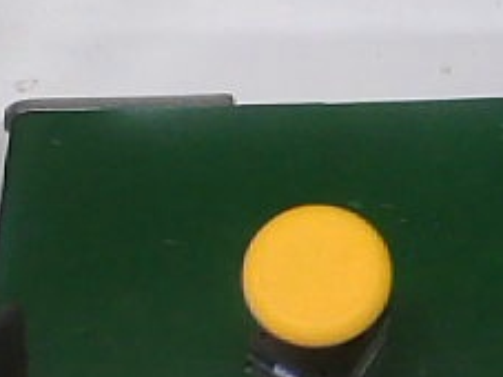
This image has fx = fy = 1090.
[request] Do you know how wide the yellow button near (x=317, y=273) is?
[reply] 3.9 centimeters
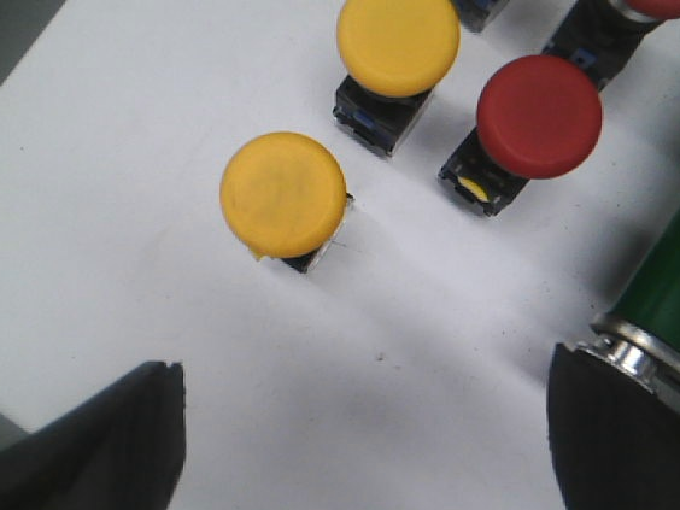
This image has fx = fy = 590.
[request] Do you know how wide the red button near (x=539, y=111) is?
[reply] 3.8 centimeters
